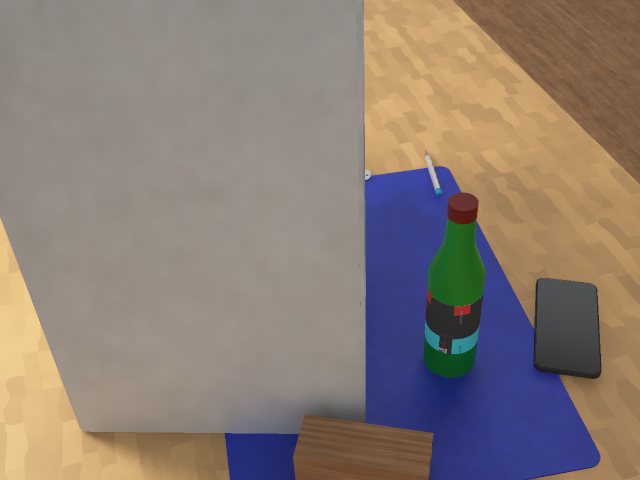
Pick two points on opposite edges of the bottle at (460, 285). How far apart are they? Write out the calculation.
Physical size ≈ 5.7 cm
Opposite edges: (428, 281), (483, 288)
Size in pixels = √((483 − 428)² + (288 − 281)²) = 55 px
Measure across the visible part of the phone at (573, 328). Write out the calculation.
Physical size ≈ 7.6 cm
Opposite edges: (534, 327), (599, 329)
Size in pixels = √((599 − 534)² + (329 − 327)²) = 65 px
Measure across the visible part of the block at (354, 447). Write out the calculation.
Physical size ≈ 13.3 cm
Opposite edges: (296, 447), (431, 447)
Size in pixels = 431 − 296 = 135 px
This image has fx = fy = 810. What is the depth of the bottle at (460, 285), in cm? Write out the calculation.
Distance = focal length × physical size ÷ size in pixels = 810 × 5.7 ÷ 55 = 83.9 cm
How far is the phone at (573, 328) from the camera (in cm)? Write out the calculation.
Distance = focal length × physical size ÷ size in pixels = 810 × 7.6 ÷ 65 = 94.7 cm
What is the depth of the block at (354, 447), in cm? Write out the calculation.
Distance = focal length × physical size ÷ size in pixels = 810 × 13.3 ÷ 135 = 79.8 cm
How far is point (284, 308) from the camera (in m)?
0.758
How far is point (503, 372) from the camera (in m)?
0.935
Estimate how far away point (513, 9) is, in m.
3.325
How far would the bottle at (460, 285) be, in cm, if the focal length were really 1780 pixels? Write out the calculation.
Distance = focal length × physical size ÷ size in pixels = 1780 × 5.7 ÷ 55 = 184.5 cm
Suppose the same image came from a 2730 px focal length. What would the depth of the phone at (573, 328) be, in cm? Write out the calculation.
Distance = focal length × physical size ÷ size in pixels = 2730 × 7.6 ÷ 65 = 319.2 cm
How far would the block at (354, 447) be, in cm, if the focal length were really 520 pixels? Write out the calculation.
Distance = focal length × physical size ÷ size in pixels = 520 × 13.3 ÷ 135 = 51.2 cm
